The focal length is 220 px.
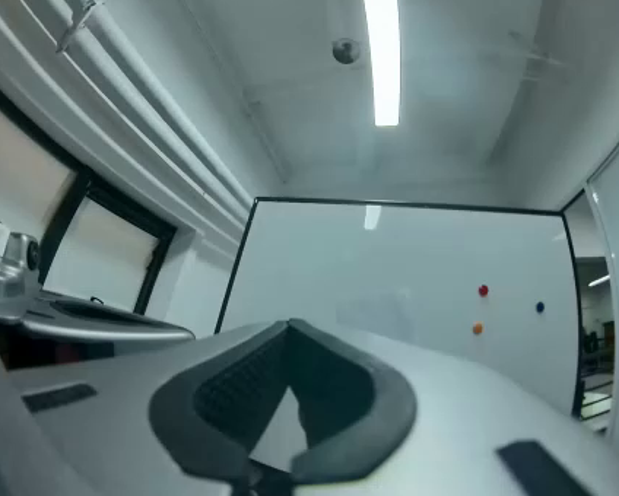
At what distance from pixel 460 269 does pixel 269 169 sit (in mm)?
2526

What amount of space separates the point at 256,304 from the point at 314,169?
2.597 metres

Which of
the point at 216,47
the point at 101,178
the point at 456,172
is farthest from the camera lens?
the point at 456,172

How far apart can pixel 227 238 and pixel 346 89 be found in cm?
185.4

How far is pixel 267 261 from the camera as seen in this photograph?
0.746 metres

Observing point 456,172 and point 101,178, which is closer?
point 101,178

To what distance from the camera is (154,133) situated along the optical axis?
93.2 cm

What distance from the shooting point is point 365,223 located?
0.717 meters

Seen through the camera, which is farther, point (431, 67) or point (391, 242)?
point (431, 67)

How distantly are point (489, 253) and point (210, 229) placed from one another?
1933 millimetres

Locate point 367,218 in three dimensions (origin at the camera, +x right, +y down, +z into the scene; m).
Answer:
(0.193, -0.097, 0.723)

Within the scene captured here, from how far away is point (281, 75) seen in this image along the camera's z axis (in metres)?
1.678

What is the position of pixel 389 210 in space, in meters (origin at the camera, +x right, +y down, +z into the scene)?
(0.268, -0.119, 0.714)

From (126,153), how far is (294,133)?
1837mm

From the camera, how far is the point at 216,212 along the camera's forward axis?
1864 millimetres

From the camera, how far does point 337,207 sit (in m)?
0.760

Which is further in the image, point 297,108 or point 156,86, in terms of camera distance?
point 297,108

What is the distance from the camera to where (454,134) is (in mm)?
2044

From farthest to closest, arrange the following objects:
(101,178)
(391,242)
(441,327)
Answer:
(101,178) > (391,242) > (441,327)

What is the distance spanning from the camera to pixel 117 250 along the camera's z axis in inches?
53.25

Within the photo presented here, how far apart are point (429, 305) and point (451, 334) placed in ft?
0.333

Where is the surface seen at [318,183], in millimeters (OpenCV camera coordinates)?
(135, -864, 2853)

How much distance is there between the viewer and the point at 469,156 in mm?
2288
